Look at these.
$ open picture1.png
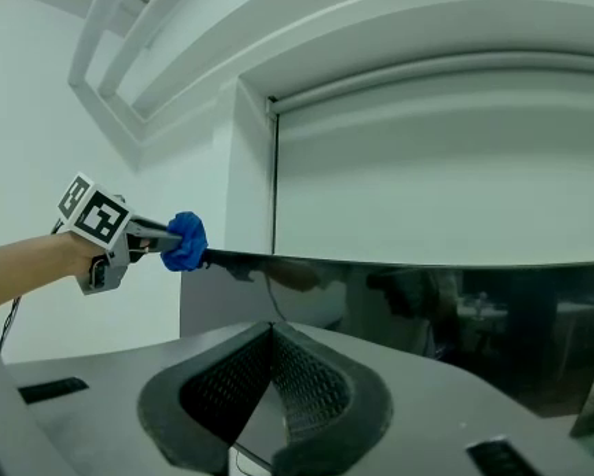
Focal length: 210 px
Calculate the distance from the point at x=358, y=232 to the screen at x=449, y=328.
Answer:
Somewhere around 44.3 cm.
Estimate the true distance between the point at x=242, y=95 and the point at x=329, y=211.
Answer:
Roughly 50.1 cm.
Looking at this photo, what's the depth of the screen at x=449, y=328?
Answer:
Close to 17.0 cm.
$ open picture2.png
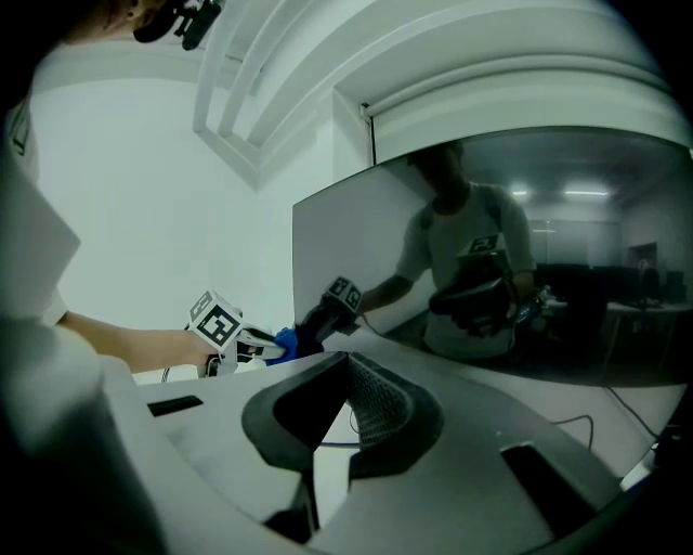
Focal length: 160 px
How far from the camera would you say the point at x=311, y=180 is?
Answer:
Estimated at 59.0 cm.
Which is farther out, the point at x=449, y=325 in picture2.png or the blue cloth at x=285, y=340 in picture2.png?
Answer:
The blue cloth at x=285, y=340 in picture2.png, it's more distant.
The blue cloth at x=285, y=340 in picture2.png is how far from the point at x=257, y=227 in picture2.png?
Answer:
Close to 99.3 cm.
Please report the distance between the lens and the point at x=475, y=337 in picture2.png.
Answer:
About 12.1 cm from the camera.
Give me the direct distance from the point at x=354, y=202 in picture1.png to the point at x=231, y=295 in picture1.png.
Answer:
That's roughly 45.0 cm.
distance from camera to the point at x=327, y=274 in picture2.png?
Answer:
The point at x=327, y=274 in picture2.png sits about 25.9 cm away.
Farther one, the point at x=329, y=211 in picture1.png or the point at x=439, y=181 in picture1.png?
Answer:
The point at x=329, y=211 in picture1.png, it's more distant.
